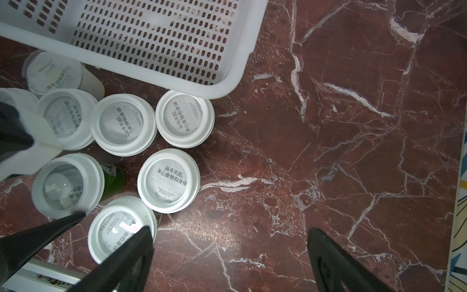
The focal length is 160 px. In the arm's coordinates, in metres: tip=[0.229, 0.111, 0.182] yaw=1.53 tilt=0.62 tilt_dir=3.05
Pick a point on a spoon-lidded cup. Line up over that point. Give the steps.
Spoon-lidded cup: at (66, 184)
Where the gripper would land: (226, 194)
Error right in the image ≈ -0.193 m
Error up in the image ≈ 0.018 m
Image right, in the arm's axes = (cos(yaw), sin(yaw)) = (cos(1.53), sin(1.53)) = (0.041, 0.999)
Image up, in the arm's axes = (-sin(yaw), cos(yaw)) = (-0.999, 0.041)
Move = error right * image right + error up * image up = -0.193 * (0.041, 0.999) + 0.018 * (-0.999, 0.041) = (-0.026, -0.192) m
Target = tip + move = (0.229, 0.111) + (-0.026, -0.192) = (0.203, -0.081) m
Length of the move = sqrt((-0.026)^2 + (-0.192)^2) = 0.194 m
Lined up already (within 0.02 m)? 0.194 >= 0.02, so no
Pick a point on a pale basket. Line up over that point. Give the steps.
Pale basket: at (222, 91)
Where the gripper would land: (226, 194)
Error right in the image ≈ -0.007 m
Error up in the image ≈ 0.113 m
Image right, in the arm's axes = (cos(yaw), sin(yaw)) = (cos(1.53), sin(1.53)) = (0.041, 0.999)
Image up, in the arm's axes = (-sin(yaw), cos(yaw)) = (-0.999, 0.041)
Move = error right * image right + error up * image up = -0.007 * (0.041, 0.999) + 0.113 * (-0.999, 0.041) = (-0.113, -0.002) m
Target = tip + move = (0.229, 0.111) + (-0.113, -0.002) = (0.116, 0.109) m
Length of the move = sqrt((-0.113)^2 + (-0.002)^2) = 0.113 m
Lined up already (within 0.02 m)? 0.113 >= 0.02, so no
